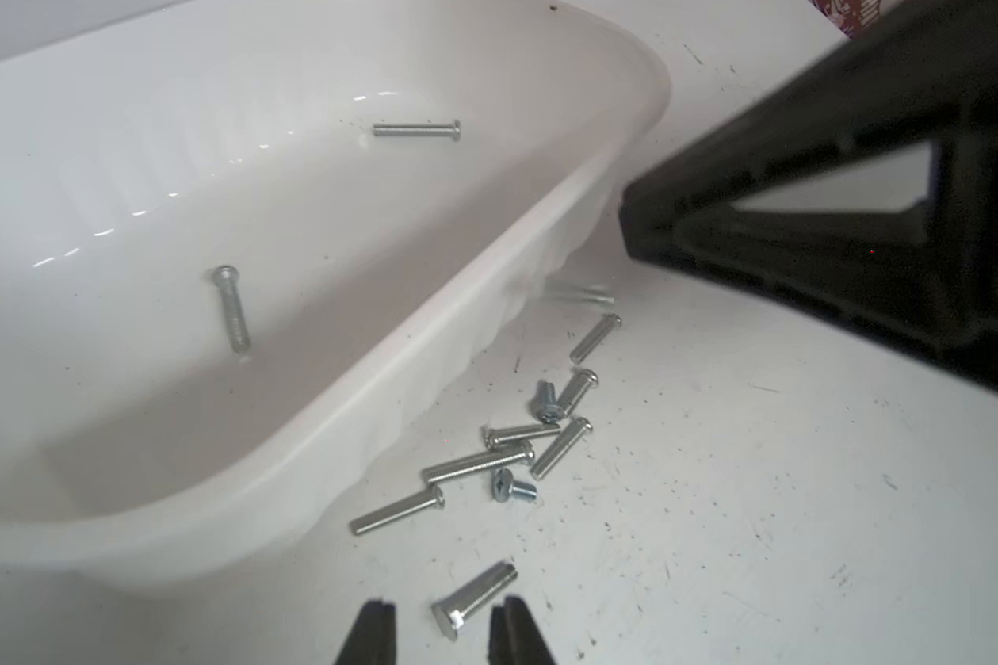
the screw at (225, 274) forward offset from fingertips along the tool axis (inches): 5.1
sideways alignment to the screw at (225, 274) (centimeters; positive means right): -8.6
